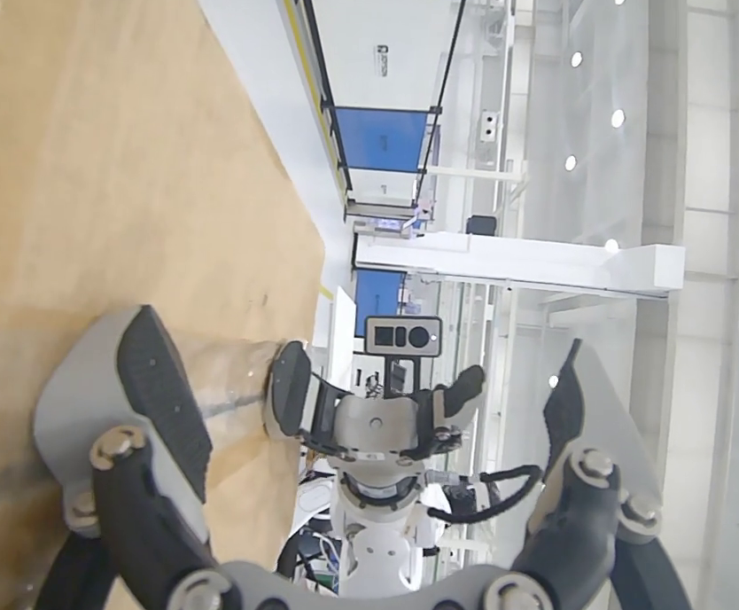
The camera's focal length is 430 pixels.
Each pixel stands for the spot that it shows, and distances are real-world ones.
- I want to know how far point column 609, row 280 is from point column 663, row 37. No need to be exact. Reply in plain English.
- ~2.7 m
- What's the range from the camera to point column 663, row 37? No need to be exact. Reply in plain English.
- 4.6 m from the camera.
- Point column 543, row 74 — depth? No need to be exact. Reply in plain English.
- About 5.9 m from the camera.
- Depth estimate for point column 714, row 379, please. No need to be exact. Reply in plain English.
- Its depth is about 4.3 m.
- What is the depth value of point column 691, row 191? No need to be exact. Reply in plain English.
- Maybe 4.3 m.
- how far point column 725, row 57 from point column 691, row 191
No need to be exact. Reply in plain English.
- roughly 1.5 m
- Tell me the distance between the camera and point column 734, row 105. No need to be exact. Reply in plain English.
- Around 4.3 m.
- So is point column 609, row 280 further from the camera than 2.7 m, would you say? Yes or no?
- Yes.
